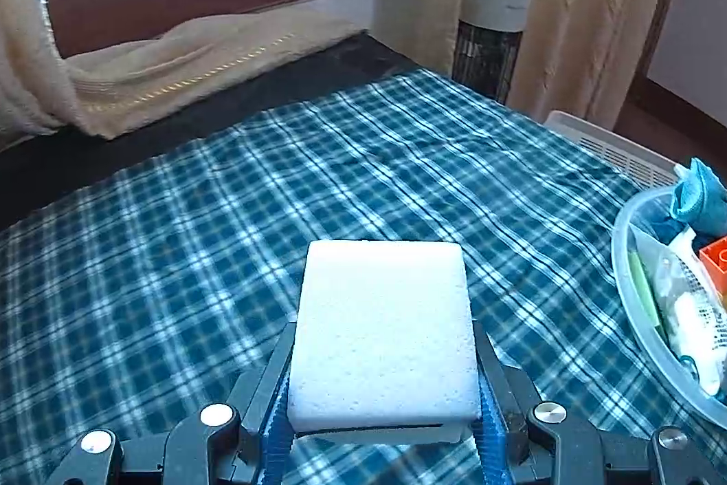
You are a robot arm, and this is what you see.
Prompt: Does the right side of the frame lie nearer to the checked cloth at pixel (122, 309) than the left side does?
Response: No.

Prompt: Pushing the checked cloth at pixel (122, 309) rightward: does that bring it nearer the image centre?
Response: Yes.

